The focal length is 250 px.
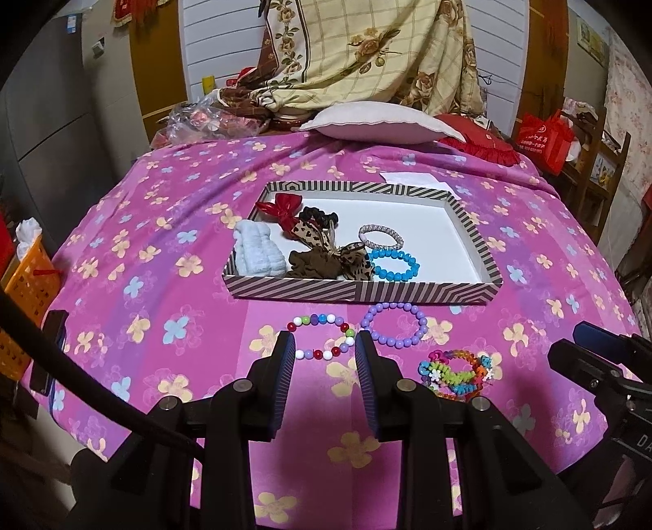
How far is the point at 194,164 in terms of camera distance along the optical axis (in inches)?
23.11

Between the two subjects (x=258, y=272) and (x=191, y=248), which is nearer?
(x=258, y=272)

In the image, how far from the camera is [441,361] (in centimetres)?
23.1

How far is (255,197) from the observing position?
436 mm

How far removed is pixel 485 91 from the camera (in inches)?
33.22

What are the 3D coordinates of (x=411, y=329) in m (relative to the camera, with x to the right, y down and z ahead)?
(0.096, 0.062, 0.265)

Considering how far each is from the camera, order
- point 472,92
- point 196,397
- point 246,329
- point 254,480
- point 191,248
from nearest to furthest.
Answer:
point 254,480, point 196,397, point 246,329, point 191,248, point 472,92

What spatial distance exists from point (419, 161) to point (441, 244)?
1.039 ft

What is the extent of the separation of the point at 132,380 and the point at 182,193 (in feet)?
1.39

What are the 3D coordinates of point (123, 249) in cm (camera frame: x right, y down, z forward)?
(-36.9, -4.5, 34.4)

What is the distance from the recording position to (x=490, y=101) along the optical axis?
2.856 feet

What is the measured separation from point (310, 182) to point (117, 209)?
0.51 metres

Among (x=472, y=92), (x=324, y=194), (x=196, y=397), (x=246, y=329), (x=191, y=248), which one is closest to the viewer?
(x=196, y=397)

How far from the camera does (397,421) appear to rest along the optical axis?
66 mm

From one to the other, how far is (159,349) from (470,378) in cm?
34.5

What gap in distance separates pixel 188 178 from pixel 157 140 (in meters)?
0.53

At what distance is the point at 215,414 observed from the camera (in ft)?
0.20

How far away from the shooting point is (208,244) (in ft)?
1.17

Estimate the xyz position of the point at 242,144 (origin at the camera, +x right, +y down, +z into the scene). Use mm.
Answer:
(-260, -398, 669)

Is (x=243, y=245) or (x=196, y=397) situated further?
(x=243, y=245)

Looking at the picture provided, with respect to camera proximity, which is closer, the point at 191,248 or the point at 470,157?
the point at 191,248

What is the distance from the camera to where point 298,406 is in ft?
0.69

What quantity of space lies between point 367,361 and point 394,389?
0.02 m
